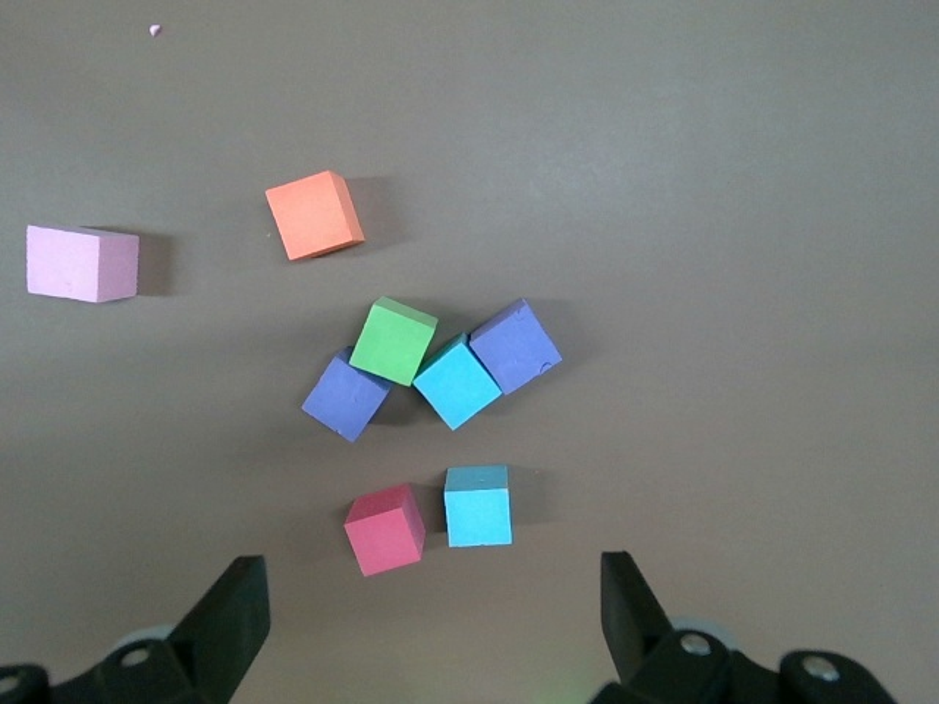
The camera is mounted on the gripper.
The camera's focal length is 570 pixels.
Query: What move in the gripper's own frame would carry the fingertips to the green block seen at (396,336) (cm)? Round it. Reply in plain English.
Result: Move the gripper 5 centimeters to the left, 4 centimeters up and 35 centimeters forward.
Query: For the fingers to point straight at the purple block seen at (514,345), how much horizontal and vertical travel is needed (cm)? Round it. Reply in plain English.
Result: 5 centimeters to the right and 3 centimeters up, roughly.
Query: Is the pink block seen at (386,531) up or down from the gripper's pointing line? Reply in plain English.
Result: For pointing at the pink block seen at (386,531), the required vertical shift in the gripper's own frame is down.
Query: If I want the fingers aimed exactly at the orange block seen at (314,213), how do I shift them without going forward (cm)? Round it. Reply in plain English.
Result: 12 centimeters to the left and 14 centimeters up in the gripper's frame.
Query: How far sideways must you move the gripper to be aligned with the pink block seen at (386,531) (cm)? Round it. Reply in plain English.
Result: Looks like 7 centimeters to the left.
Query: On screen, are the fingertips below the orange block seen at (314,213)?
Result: Yes.
